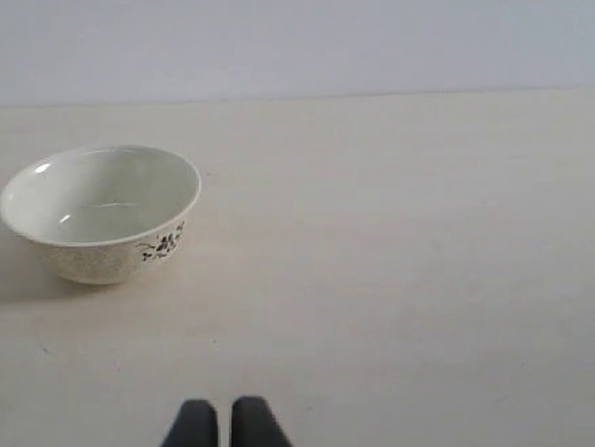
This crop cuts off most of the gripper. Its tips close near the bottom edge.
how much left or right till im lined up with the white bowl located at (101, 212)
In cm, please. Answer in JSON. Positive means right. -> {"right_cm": -8.5}
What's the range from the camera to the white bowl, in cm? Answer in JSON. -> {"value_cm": 47.3}
